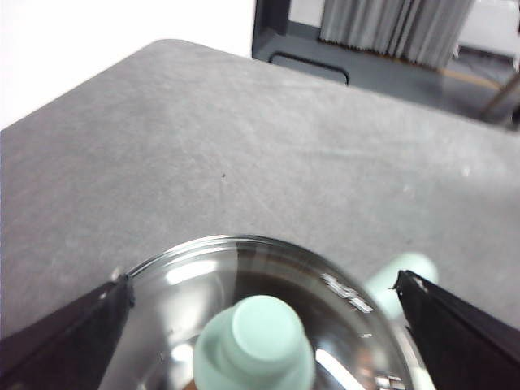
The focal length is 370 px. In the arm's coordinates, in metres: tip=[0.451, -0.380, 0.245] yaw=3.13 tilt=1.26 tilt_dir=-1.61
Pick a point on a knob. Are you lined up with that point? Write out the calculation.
Knob: at (258, 344)
Going straight down, the gripper lands at: (265, 323)
Error right in the picture ≈ -0.002 m
Error up in the picture ≈ -0.008 m
Picture right, in the arm's axes = (cos(yaw), sin(yaw)) = (cos(3.13), sin(3.13)) = (-1.000, 0.012)
Picture up, in the arm's axes = (-sin(yaw), cos(yaw)) = (-0.012, -1.000)
Move = error right × picture right + error up × picture up = -0.002 × (-1.000, 0.012) + (-0.008) × (-0.012, -1.000) = (0.002, 0.008) m
Target = tip + move = (0.451, -0.380) + (0.002, 0.008) = (0.453, -0.372) m
Length of the move = √(0.002² + 0.008²) = 0.008 m
Lined up (within 0.02 m)? 0.008 < 0.02, so yes
